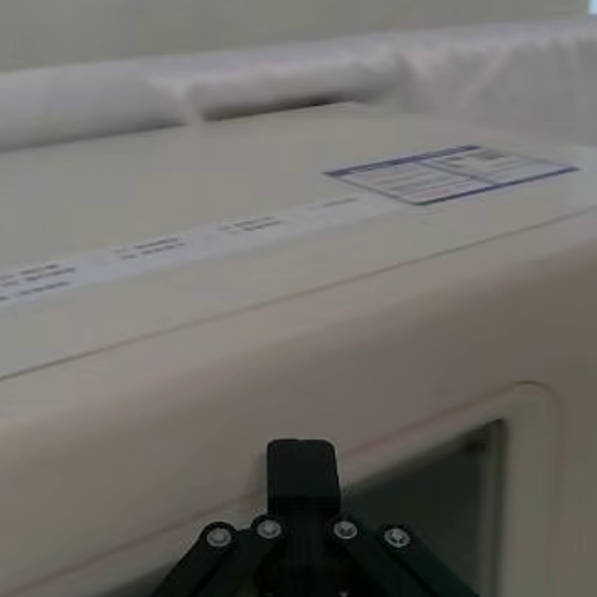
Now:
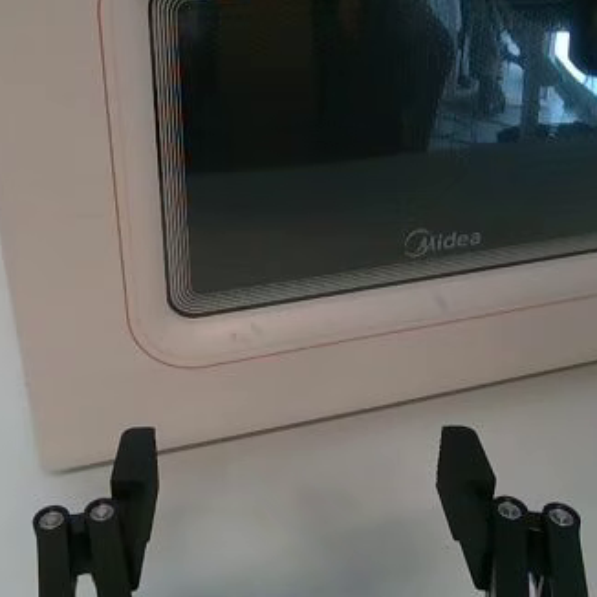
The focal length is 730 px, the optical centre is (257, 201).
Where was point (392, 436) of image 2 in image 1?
out of view
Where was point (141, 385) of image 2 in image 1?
out of view
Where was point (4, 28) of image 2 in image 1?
out of view
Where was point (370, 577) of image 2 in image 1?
out of view
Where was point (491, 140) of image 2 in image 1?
out of view
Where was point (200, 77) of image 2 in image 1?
out of view
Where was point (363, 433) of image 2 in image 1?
out of view
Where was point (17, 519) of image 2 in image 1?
out of view
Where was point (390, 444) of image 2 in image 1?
out of view
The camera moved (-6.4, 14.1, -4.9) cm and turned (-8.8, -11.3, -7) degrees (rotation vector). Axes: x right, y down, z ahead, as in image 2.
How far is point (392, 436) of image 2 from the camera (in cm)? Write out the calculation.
Match in image 1: out of view, so can't triangulate
Depth: about 30.5 cm
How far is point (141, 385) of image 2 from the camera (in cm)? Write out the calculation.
Match in image 1: out of view, so can't triangulate
Depth: about 27.2 cm
